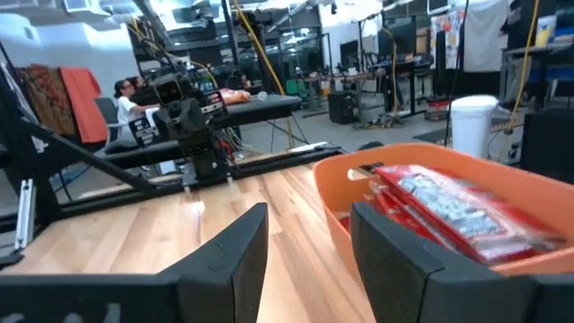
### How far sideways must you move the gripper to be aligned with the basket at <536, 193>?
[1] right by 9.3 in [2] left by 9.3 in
[1] right by 9.3 in

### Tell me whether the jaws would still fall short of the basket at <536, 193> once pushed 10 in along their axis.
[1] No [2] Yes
[1] No

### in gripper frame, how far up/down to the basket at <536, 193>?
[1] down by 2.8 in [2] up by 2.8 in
[1] down by 2.8 in

